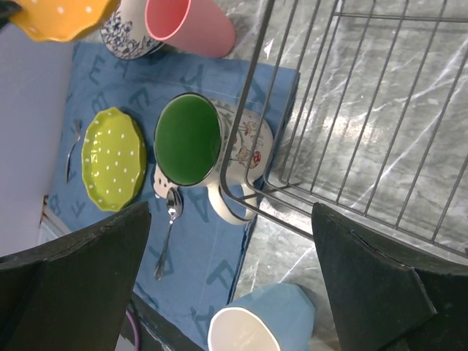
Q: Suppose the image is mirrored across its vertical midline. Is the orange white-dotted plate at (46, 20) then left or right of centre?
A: Right.
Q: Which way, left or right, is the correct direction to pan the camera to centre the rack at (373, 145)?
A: Right.
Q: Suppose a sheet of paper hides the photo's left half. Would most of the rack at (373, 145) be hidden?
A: No.
